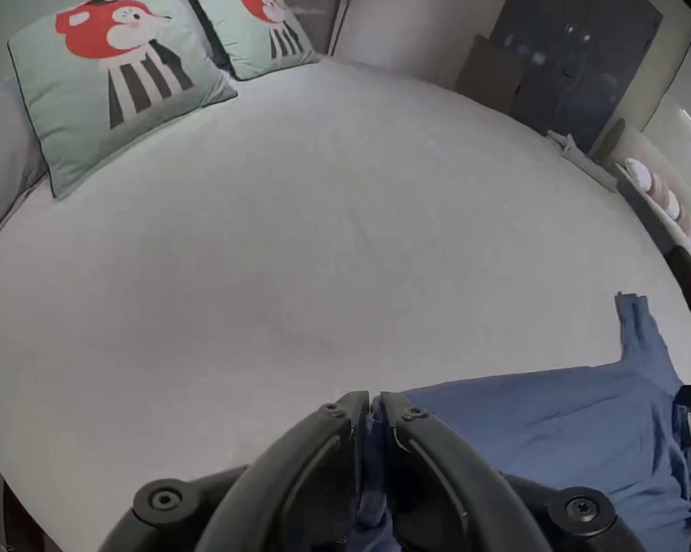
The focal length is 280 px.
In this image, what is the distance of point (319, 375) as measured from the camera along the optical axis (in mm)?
197

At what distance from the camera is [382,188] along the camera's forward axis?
351 mm

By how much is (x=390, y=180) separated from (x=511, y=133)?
691 millimetres

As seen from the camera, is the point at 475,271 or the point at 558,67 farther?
the point at 558,67

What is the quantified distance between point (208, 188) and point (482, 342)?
34.7 cm

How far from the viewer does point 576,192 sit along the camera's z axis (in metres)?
0.551

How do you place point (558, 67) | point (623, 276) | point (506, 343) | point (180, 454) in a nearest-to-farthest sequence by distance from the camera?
point (180, 454)
point (506, 343)
point (623, 276)
point (558, 67)

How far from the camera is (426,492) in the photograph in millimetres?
61

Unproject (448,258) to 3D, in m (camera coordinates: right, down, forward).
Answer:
(0.114, -0.020, 0.292)

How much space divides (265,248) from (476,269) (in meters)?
0.227

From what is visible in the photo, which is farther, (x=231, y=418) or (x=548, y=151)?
(x=548, y=151)

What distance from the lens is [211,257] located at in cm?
24.5

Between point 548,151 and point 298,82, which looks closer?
point 298,82

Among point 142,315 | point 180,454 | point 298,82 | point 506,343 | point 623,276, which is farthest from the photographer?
point 298,82

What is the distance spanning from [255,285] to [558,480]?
310mm

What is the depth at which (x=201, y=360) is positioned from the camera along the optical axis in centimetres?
18.8

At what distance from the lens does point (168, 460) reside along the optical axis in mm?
139

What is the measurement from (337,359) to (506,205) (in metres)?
0.377

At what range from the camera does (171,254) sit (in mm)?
240

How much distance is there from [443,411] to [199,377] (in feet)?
0.595

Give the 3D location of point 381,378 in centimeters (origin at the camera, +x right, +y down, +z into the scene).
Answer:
(2.7, 7.9, 20.2)

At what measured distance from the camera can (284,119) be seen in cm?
44.9

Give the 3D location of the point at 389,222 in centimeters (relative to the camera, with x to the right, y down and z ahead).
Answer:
(5.0, -6.2, 31.2)
